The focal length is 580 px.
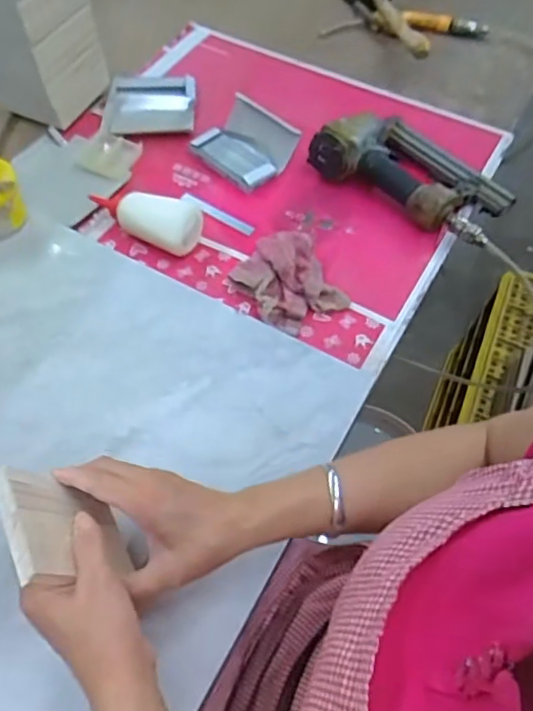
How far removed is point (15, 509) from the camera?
37.6 centimetres

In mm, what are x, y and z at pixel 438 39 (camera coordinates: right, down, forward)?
(285, -528, 1015)

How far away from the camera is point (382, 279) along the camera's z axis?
0.743m

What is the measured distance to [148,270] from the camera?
68.2 cm

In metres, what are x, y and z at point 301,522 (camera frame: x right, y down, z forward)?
(0.026, 0.130, 0.445)

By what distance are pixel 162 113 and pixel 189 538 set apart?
2.239 ft

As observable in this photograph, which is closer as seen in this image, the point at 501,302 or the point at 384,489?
the point at 384,489

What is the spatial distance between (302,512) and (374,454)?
7.5 cm

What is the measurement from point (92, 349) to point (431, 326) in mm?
1055

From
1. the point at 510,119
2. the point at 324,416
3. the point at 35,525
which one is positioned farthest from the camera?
the point at 510,119

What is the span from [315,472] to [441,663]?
233 millimetres

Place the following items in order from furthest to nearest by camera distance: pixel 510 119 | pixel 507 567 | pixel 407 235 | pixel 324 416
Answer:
pixel 510 119 → pixel 407 235 → pixel 324 416 → pixel 507 567

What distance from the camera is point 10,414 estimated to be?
22.15 inches

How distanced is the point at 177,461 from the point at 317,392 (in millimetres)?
164

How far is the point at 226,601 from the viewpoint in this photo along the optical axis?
48.1cm

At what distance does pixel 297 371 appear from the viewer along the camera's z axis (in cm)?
62.1

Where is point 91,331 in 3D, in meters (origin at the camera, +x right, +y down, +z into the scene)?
(-0.196, -0.027, 0.628)

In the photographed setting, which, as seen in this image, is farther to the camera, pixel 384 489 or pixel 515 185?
pixel 515 185

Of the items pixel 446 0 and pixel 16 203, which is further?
pixel 446 0

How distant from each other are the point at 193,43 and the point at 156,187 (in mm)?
352

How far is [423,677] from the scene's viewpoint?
0.788 feet

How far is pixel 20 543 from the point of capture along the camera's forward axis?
1.193 ft

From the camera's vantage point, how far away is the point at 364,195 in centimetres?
78.8
